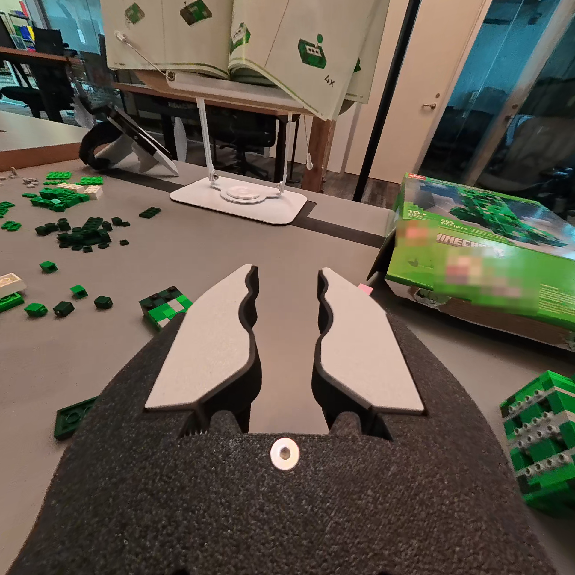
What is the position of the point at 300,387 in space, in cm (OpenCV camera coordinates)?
(1.0, 7.5, 18.1)

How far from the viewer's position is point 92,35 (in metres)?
3.699

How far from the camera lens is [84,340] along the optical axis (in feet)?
0.620

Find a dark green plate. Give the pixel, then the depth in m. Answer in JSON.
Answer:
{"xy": [73, 417], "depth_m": 0.143}

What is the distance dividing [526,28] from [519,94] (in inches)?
21.39

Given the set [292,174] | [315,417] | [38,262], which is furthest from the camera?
[292,174]

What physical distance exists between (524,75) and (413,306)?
12.754 feet

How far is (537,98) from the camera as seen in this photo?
109.98 inches

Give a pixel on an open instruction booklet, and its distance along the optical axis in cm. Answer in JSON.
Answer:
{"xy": [236, 40], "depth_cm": 28.5}

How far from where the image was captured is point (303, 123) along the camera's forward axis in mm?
3078

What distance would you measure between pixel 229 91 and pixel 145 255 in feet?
0.838

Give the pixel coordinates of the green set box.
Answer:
(485, 258)

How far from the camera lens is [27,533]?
110mm

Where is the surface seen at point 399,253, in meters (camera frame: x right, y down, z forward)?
(0.116, -0.035, 0.249)

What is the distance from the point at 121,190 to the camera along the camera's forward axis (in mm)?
424

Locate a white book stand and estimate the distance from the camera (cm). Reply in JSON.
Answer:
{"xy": [239, 199], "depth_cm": 43.3}

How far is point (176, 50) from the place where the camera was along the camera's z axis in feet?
1.039

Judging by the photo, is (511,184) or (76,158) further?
(511,184)

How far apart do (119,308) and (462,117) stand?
398.2cm

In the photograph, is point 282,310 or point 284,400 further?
point 282,310

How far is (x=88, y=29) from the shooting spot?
11.994 ft

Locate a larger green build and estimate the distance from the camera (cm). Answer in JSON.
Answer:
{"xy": [544, 441], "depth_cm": 14.2}
